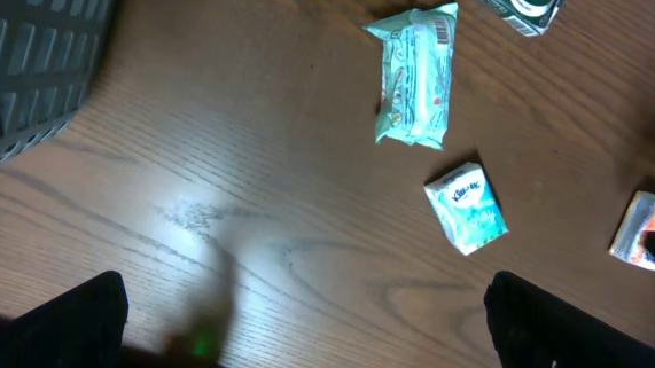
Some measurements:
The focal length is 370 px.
Operator: State the lateral offset of the grey basket at (23,6) with respect to the gripper tips. Report lengths in cm.
Robot: left by 12.8
Operator: Which way should the end effector shift to line up with the teal packet at (416,33), left or right?
Robot: right
Operator: Determine if the end effector, advanced 15 cm along its pointing direction, would still be short of the teal packet at (416,33). (yes/no)
Robot: yes
Operator: In the wrist camera image, does the gripper need to move up or down to point straight at the teal packet at (416,33)?
Robot: up
